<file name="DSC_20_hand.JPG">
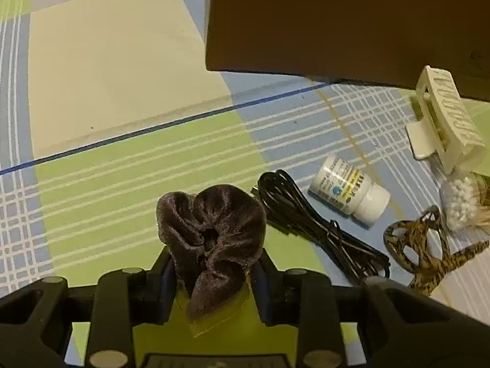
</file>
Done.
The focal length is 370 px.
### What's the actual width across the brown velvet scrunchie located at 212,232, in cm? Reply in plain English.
3.6 cm, roughly.

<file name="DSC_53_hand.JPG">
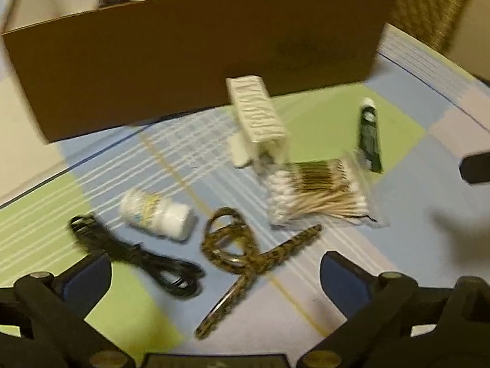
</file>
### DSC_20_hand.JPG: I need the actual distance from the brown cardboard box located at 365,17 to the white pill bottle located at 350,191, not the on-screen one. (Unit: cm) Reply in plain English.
Close to 11.8 cm.

